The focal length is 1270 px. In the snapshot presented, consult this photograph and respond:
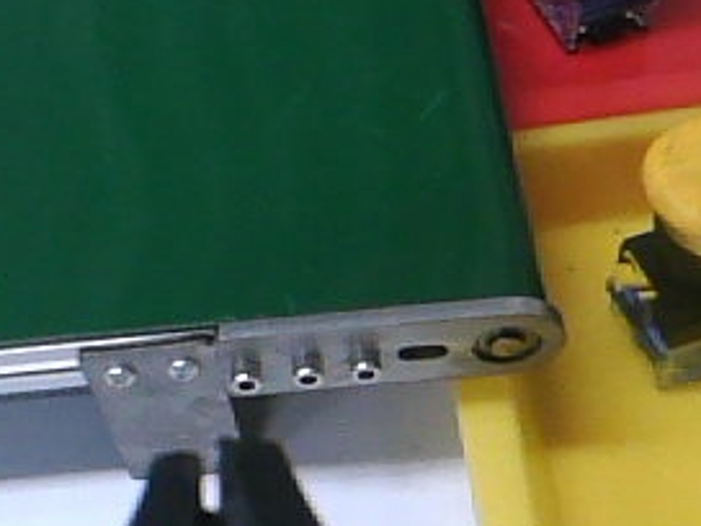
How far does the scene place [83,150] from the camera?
0.33 metres

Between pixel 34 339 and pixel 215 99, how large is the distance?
0.08 metres

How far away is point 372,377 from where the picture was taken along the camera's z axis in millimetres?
308

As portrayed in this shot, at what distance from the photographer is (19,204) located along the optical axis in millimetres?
322

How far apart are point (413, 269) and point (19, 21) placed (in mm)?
143

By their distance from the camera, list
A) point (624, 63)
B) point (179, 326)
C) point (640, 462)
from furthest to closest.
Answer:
1. point (624, 63)
2. point (640, 462)
3. point (179, 326)

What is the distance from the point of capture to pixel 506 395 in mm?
328

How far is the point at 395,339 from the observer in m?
0.30

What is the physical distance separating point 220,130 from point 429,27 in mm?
65

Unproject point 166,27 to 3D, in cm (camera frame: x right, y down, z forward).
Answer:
(-5.2, -6.7, 35.5)

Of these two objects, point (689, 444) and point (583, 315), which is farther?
point (583, 315)

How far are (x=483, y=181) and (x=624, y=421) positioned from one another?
0.272 feet

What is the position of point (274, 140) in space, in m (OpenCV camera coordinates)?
(-0.020, -0.032, 0.330)

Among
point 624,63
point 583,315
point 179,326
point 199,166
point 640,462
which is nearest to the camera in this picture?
point 179,326

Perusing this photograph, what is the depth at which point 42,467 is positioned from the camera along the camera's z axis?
35.8 cm

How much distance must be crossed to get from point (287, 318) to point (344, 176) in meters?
0.04

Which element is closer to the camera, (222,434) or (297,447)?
(222,434)

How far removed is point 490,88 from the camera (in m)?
0.34

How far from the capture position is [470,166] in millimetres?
322

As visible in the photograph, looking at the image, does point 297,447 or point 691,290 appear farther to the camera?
point 297,447

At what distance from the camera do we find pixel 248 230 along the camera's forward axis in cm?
31.4

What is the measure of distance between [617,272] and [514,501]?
70mm

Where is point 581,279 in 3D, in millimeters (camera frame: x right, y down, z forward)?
(67, 5, 382)
